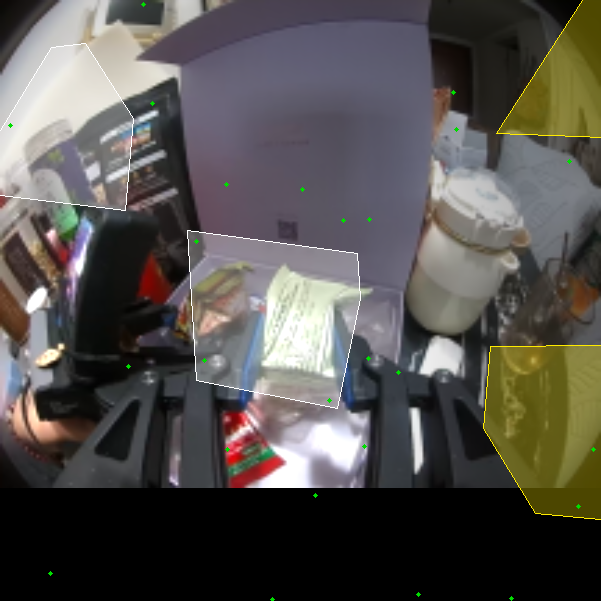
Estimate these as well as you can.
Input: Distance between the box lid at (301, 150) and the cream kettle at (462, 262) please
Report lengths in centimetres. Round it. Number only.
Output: 15
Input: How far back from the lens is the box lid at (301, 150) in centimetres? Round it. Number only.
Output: 16
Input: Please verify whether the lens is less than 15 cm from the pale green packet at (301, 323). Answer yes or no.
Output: yes
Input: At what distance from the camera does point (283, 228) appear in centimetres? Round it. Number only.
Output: 20
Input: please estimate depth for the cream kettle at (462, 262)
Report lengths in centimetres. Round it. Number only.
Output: 15
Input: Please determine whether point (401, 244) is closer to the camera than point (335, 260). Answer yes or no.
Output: yes
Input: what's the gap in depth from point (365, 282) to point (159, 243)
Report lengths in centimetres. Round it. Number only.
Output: 6
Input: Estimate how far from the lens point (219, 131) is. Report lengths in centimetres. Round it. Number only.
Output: 18
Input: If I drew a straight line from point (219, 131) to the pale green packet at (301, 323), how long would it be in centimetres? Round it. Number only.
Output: 17
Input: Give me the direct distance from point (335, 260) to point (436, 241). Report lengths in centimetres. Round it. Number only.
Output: 9
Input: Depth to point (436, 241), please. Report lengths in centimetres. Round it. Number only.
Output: 16
